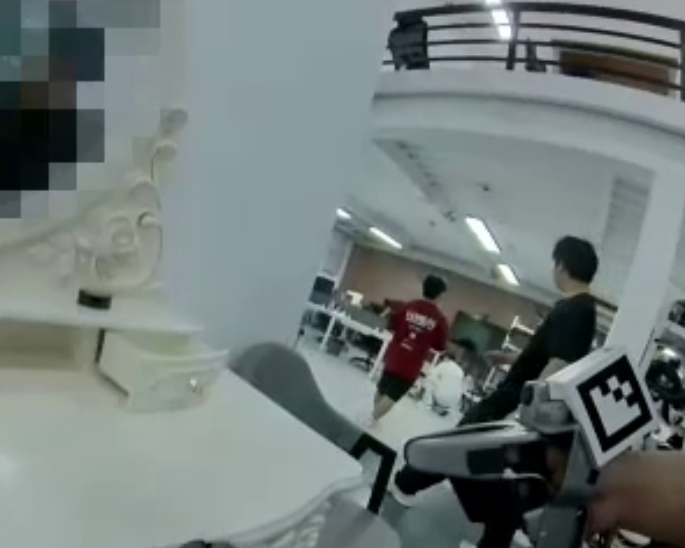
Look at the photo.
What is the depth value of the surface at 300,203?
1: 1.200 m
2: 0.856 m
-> 2
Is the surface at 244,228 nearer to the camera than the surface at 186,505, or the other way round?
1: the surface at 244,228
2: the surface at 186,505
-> 2
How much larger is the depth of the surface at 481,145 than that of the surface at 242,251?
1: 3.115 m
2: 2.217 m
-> 2
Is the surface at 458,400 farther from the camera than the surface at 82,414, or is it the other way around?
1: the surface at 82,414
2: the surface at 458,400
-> 2
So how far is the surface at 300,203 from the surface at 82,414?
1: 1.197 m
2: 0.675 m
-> 2
